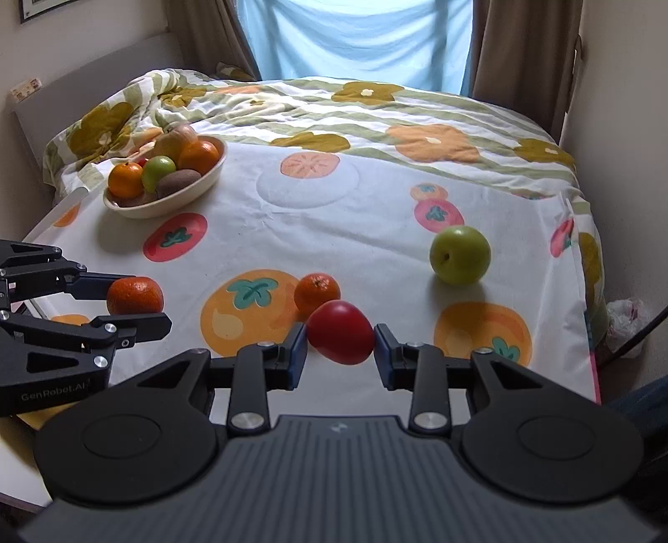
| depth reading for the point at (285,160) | 0.435 m. |
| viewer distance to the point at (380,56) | 1.370 m. |
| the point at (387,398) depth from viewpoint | 0.203 m. |
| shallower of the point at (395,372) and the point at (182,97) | The point at (395,372). |
